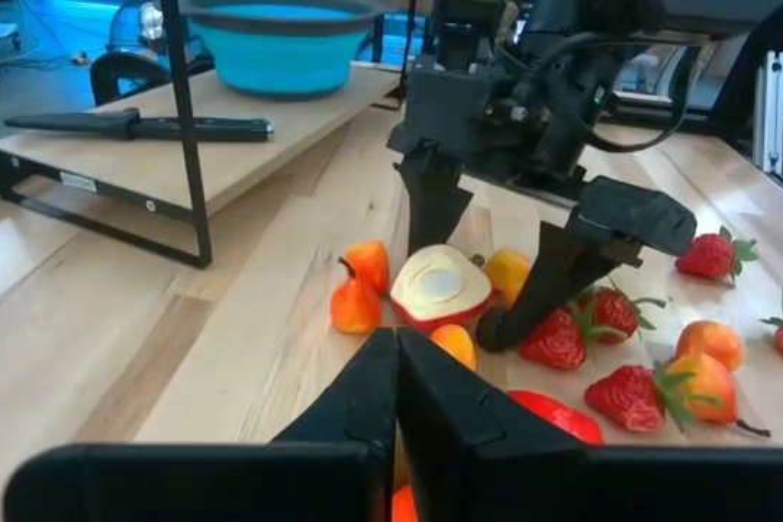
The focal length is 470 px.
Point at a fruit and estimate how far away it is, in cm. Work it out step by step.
Location: (718, 254)
Edge pixels: (712, 279), (724, 227)
Size in the image = sqrt((724 - 712)**2 + (279 - 227)**2) = 53 px
Physical size ~ 4.1 cm
Distance = focal length * physical size / size in the image = 470 * 4.1 / 53 = 36.4 cm
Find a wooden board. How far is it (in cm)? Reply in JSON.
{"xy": [141, 166], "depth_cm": 34.5}
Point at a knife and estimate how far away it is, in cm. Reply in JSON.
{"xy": [118, 123], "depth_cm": 37.6}
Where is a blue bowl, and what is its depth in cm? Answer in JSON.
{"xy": [279, 42], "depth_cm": 42.4}
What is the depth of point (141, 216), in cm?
37.3
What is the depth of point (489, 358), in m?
0.277
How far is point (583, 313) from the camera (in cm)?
28.2
